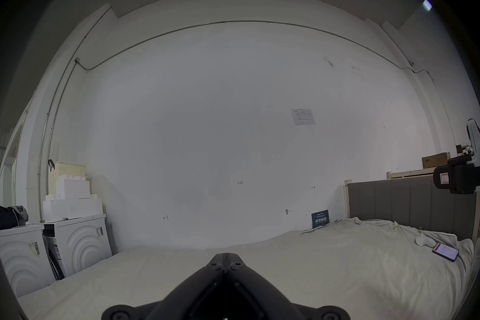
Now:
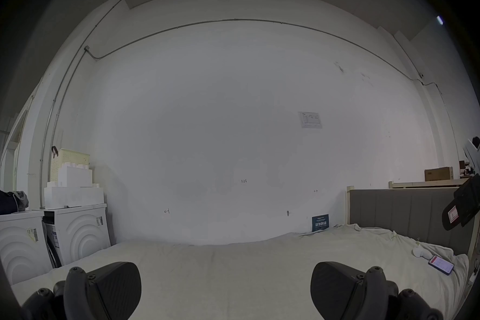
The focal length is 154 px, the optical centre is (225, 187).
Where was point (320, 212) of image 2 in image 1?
[319, 208]
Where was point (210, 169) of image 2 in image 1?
[206, 173]
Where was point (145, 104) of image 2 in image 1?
[138, 113]
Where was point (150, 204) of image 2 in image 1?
[148, 211]
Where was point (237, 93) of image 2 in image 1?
[228, 95]
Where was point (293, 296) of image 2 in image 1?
[295, 295]
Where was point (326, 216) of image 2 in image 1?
[326, 212]
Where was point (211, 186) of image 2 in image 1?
[208, 190]
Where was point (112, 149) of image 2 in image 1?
[108, 159]
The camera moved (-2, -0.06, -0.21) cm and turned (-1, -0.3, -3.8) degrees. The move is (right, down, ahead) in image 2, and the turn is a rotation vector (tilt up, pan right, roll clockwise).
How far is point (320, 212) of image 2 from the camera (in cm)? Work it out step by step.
Match in image 1: (319, 208)
Lens distortion: too large to triangulate
Estimated depth: about 115.5 cm
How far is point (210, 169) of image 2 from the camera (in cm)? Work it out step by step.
Match in image 1: (206, 173)
Lens distortion: small
Without the rotation = (206, 173) rotated by (1, 0.3, 3.8) degrees = (208, 169)
Parallax in x = 208 - 210 = -2 px, too small to triangulate
Estimated depth: about 120.3 cm
